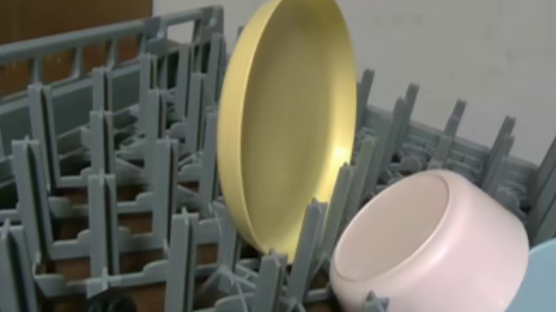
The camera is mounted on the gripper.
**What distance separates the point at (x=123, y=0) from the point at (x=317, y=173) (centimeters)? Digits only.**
47.0

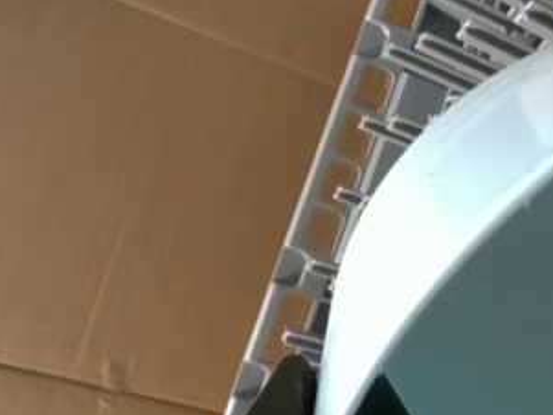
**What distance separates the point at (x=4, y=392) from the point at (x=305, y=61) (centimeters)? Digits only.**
45.8

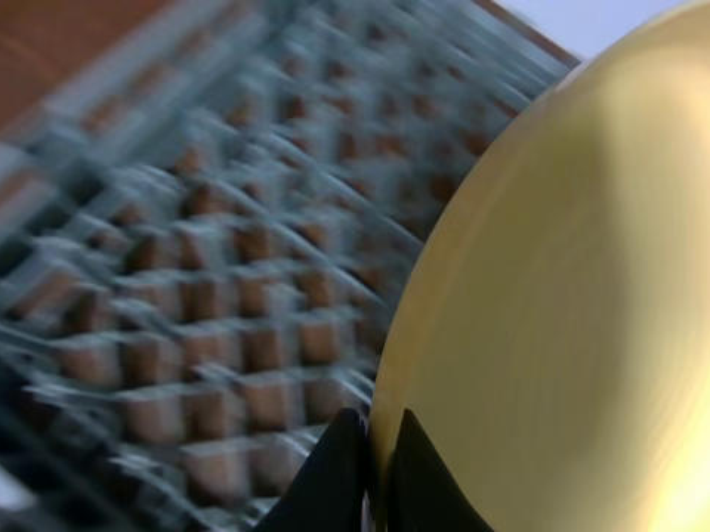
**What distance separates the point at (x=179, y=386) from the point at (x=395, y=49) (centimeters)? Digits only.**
31.2

